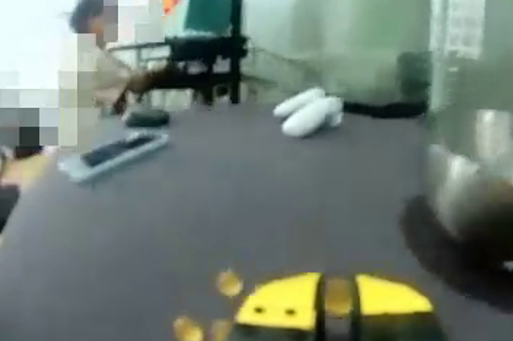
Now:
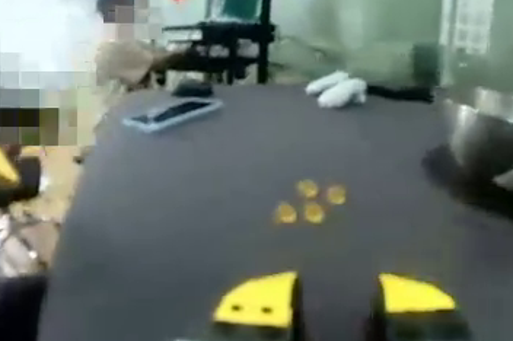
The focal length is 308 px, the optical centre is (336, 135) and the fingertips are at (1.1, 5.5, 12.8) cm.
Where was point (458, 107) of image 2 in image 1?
[449, 158]
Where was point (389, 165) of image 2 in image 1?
[363, 207]
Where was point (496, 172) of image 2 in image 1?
[507, 256]
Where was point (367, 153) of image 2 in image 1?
[339, 192]
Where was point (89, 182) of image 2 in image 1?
[18, 236]
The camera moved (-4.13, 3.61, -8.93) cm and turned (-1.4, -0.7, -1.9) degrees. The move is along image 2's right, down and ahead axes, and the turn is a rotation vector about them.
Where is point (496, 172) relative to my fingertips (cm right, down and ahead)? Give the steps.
Same point in image 1: (507, 256)
Lens distortion: too large to triangulate
Estimated depth: about 24.0 cm
Right of the camera: about 13.8 cm
Down from the camera: about 3.2 cm
From the fingertips = (right, down, depth) - fingertips = (13.8, 3.2, 24.0) - (1.1, 5.5, 12.8) = (12.7, -2.3, 11.2) cm
Between the fingers? no
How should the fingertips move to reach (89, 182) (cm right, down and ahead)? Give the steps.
Same point in image 1: (18, 236)
Lens distortion: too large to triangulate
Estimated depth: about 22.1 cm
Right of the camera: about -23.6 cm
Down from the camera: about 4.5 cm
From the fingertips = (right, down, depth) - fingertips = (-23.6, 4.5, 22.1) - (1.1, 5.5, 12.8) = (-24.7, -1.0, 9.3) cm
Between the fingers? no
